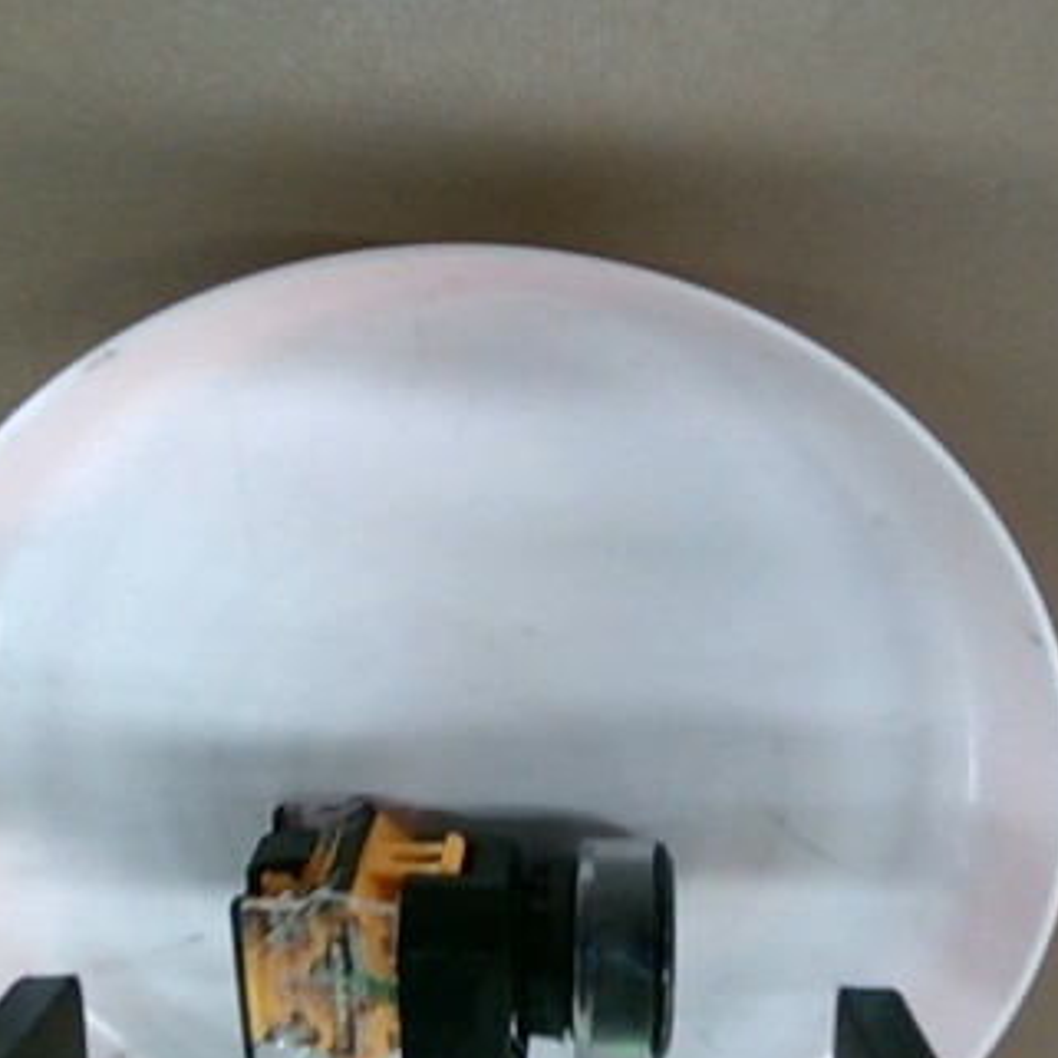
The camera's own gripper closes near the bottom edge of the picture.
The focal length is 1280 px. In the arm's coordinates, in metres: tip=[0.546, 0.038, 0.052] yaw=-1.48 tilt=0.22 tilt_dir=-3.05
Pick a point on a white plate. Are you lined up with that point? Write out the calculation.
White plate: pixel (469, 529)
Going straight down, the gripper lands at: (481, 888)
Gap right in the image ≈ -0.001 m
Gap up in the image ≈ 0.050 m
Image right, in the arm's axes = (cos(yaw), sin(yaw)) = (cos(-1.48), sin(-1.48)) = (0.091, -0.996)
Image up, in the arm's axes = (-sin(yaw), cos(yaw)) = (0.996, 0.091)
Move = gap right × image right + gap up × image up = -0.001 × (0.091, -0.996) + 0.050 × (0.996, 0.091) = (0.050, 0.006) m
Goal = tip + move = (0.546, 0.038) + (0.050, 0.006) = (0.596, 0.044) m
Distance to move = √(0.050² + 0.006²) = 0.050 m
Lined up (within 0.02 m)? 0.050 ≥ 0.02, so no
